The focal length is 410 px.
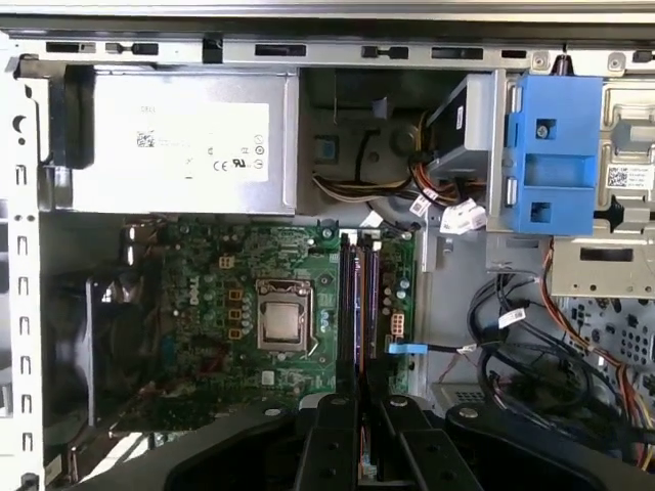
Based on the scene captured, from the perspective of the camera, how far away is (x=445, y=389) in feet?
1.25

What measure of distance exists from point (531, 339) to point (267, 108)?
1.039 feet

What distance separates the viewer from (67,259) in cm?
24.4

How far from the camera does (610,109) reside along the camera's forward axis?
216 mm

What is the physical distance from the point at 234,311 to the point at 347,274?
0.360ft

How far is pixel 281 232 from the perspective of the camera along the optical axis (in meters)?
0.37

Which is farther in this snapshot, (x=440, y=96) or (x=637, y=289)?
(x=440, y=96)

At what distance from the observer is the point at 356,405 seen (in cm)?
11.4

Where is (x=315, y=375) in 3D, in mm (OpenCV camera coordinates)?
(-12, 119, 381)

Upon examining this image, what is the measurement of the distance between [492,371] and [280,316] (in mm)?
192

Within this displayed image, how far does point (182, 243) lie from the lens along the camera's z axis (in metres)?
0.38

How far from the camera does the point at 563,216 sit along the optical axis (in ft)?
0.69

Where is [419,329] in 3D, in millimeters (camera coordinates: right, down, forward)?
(87, 76, 386)

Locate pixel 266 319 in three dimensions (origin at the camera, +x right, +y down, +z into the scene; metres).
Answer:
(-0.057, 0.064, 0.373)

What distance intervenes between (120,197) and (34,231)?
47 mm

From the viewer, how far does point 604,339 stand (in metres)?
0.33

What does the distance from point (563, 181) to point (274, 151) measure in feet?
0.52

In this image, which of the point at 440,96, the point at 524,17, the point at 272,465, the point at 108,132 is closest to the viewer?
the point at 272,465

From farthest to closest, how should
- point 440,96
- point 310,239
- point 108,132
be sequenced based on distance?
1. point 310,239
2. point 440,96
3. point 108,132

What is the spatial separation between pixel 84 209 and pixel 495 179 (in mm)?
231

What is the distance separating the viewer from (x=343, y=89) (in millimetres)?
222

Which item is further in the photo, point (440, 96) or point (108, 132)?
point (440, 96)
